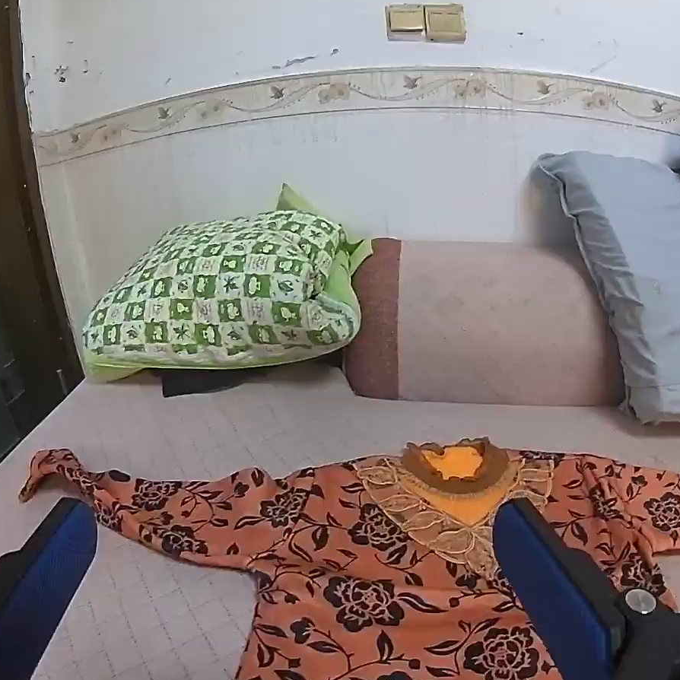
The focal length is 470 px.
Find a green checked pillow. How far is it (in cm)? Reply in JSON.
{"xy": [218, 293], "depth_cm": 70.2}
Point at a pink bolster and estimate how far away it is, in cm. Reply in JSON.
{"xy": [484, 324], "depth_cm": 73.0}
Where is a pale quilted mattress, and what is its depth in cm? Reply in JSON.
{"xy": [157, 613], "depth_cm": 41.8}
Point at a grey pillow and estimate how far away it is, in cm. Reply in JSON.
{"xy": [667, 286], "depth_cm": 57.0}
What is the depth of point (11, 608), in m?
0.066
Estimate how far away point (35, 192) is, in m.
1.044
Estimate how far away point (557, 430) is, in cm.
64.6
